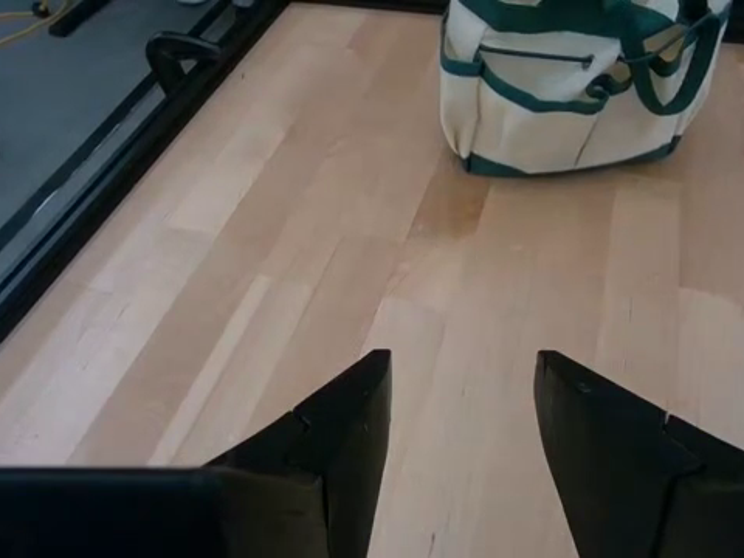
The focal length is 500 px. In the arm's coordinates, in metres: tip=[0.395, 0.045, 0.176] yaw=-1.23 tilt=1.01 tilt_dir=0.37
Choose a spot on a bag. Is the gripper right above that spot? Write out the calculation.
Bag: at (577, 75)
Going straight down, the gripper lands at: (452, 542)
Gap right in the picture ≈ 0.087 m
Gap up in the picture ≈ 0.239 m
Picture right, in the arm's axes = (cos(yaw), sin(yaw)) = (cos(-1.23), sin(-1.23)) = (0.334, -0.942)
Picture up, in the arm's axes = (-sin(yaw), cos(yaw)) = (0.942, 0.334)
Move = gap right * picture right + gap up * picture up = 0.087 * (0.334, -0.942) + 0.239 * (0.942, 0.334) = (0.254, -0.002) m
Target = tip + move = (0.395, 0.045) + (0.254, -0.002) = (0.649, 0.043) m
Distance to move = sqrt(0.254^2 + (-0.002)^2) = 0.254 m
Lined up (within 0.02 m)? 0.254 >= 0.02, so no
